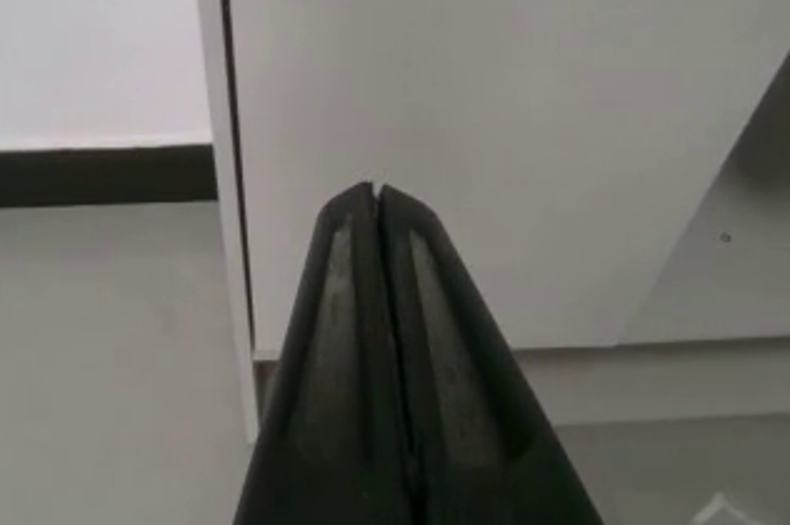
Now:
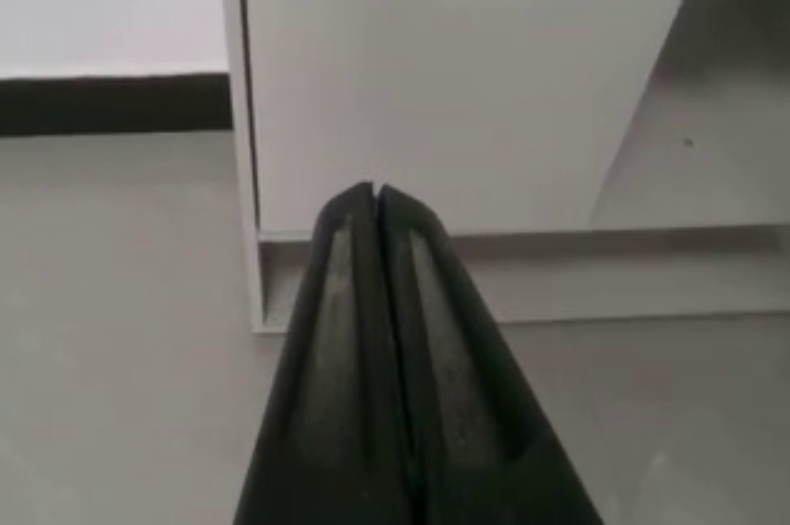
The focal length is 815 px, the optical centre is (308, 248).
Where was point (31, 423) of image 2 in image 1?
out of view
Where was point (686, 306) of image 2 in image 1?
[720, 407]
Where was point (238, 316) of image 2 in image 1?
[228, 420]
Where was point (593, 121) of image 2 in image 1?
[630, 242]
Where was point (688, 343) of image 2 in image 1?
[722, 450]
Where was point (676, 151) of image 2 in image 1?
[714, 249]
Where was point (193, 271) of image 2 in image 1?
[179, 367]
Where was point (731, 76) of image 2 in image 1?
[773, 159]
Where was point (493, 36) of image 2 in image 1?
[519, 160]
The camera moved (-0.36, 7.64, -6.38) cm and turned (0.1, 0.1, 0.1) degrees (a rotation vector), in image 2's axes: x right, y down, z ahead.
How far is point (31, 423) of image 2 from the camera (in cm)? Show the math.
Match in image 1: out of view, so can't triangulate
Depth ~ 62.8 cm
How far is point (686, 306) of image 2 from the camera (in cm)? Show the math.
Match in image 1: (720, 407)
Lens distortion: small
Corrected for the turn = (720, 407) rotated by (-0.1, -0.1, -0.1) degrees = (719, 408)
Parallax in y = 408 - 306 = 102 px
Pixels from centre = 408 - 248 = 160 px
Depth = (focal length * move down - pixels from centre * move ahead) / parallax = (815 * 7.64 - 160 * (-6.38)) / 102 = (6226.6 - (-1020.8)) / 102 = 7247.4 / 102 = 71.1 cm
